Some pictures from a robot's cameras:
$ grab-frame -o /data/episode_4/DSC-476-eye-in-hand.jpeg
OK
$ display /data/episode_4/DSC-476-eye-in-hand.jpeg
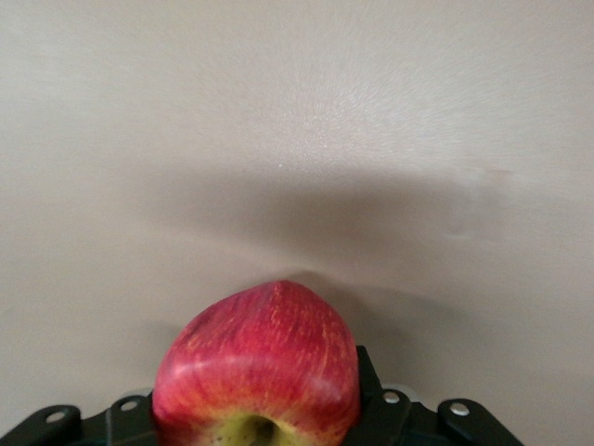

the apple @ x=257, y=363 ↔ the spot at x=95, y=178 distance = 13.2 cm
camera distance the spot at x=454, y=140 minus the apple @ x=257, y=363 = 4.9 cm
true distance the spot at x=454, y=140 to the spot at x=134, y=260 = 15.5 cm
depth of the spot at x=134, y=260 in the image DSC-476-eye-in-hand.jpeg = 17.6 cm
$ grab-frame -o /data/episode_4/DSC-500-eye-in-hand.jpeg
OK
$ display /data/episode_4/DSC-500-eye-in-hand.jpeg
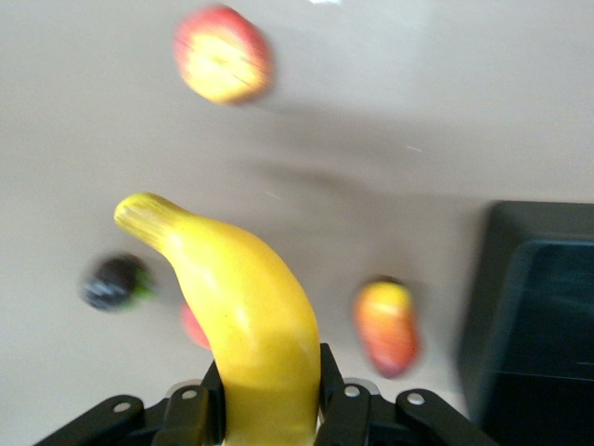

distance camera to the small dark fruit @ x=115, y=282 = 39.1 cm
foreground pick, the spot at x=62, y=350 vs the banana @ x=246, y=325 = the banana @ x=246, y=325
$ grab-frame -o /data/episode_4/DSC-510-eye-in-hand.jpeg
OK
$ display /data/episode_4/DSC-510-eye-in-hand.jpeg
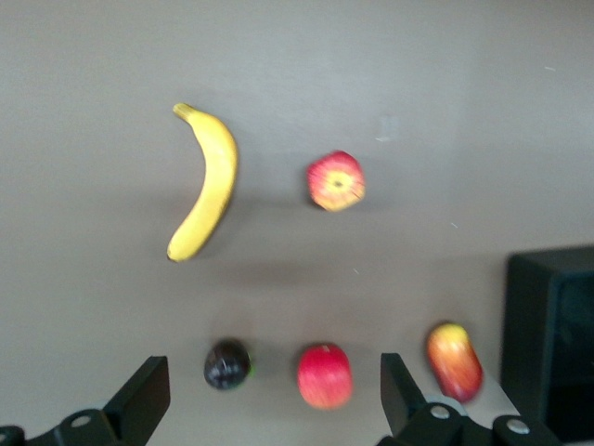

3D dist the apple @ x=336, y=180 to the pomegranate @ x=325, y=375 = 24.7 cm
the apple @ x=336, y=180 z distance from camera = 39.9 cm
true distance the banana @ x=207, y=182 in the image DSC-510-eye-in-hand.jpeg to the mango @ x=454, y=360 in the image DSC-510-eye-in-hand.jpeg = 39.3 cm
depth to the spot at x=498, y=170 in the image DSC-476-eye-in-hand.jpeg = 13.9 cm
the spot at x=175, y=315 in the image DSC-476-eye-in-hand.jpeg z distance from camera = 17.7 cm
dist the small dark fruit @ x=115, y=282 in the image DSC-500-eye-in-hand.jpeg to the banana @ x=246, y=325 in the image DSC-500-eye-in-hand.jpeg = 33.3 cm
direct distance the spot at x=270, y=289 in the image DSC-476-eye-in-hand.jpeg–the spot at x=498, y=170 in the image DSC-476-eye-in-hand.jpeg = 9.9 cm
